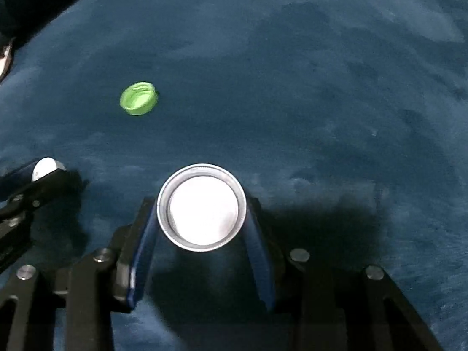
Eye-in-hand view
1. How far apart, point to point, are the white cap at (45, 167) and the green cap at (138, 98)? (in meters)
The Euclidean distance from the white cap at (45, 167) to the green cap at (138, 98) measures 0.098 m.
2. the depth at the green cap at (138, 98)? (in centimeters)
The green cap at (138, 98) has a depth from the camera of 21.5 cm.
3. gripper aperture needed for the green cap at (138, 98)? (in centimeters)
The span of the green cap at (138, 98) from edge to edge is 3.3 cm.
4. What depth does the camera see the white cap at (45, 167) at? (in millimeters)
Looking through the camera, the white cap at (45, 167) is about 182 mm away.
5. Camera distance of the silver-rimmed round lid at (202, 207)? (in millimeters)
From the lens, the silver-rimmed round lid at (202, 207) is about 120 mm away.
